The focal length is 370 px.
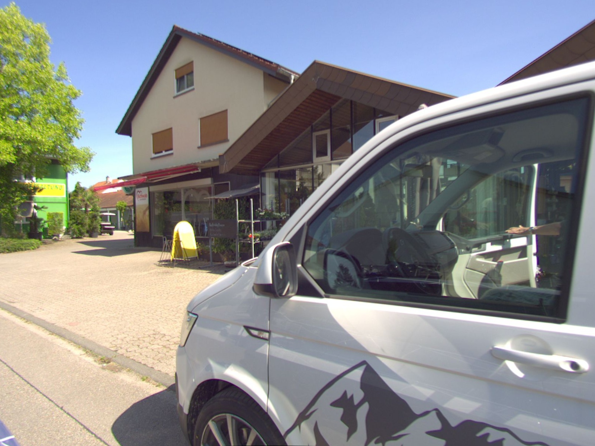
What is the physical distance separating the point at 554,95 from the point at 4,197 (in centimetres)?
2361

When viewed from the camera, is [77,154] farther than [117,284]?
Yes

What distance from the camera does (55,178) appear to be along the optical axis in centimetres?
2606

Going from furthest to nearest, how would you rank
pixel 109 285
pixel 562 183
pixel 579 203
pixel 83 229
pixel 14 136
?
pixel 83 229 > pixel 14 136 > pixel 109 285 > pixel 579 203 > pixel 562 183

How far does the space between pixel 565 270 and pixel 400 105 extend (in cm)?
96

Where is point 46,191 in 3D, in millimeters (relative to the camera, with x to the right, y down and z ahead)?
(-18156, -2198, 25540)

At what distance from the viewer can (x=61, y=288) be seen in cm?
886

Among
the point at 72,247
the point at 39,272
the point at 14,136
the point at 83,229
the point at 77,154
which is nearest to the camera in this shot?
the point at 39,272

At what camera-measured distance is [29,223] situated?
23359 millimetres

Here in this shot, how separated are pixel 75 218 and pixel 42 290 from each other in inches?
781

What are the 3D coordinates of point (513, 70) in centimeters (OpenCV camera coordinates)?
(59, -41, 106)

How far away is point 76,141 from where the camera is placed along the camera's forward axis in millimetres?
21468

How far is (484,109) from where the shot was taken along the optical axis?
1.17 m

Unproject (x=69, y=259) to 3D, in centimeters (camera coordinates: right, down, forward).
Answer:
(-1034, 160, 1613)

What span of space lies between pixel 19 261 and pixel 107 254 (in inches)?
145

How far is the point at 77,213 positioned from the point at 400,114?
34233mm

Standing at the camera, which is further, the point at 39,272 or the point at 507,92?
the point at 39,272

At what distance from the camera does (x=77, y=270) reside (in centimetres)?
1224

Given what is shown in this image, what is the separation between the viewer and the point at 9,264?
48.9 ft

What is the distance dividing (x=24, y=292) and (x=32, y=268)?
6.07 metres

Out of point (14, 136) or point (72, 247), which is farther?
point (72, 247)

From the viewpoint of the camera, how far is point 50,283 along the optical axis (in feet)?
31.9

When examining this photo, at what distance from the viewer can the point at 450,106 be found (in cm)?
117
